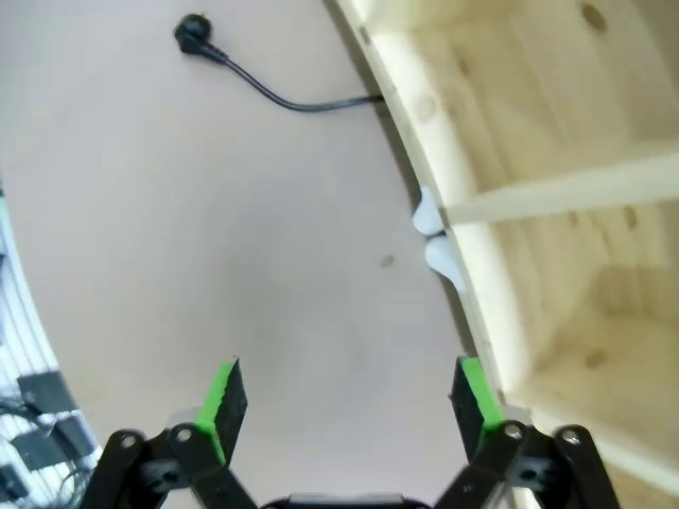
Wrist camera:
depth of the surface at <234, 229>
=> roughly 0.349 m
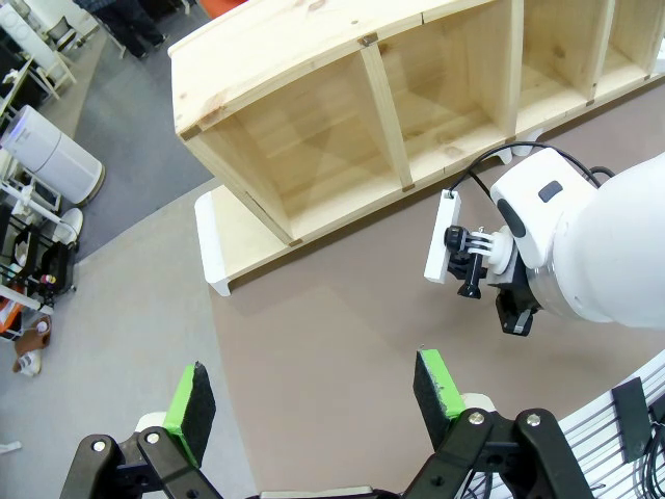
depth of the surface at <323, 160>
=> roughly 0.615 m
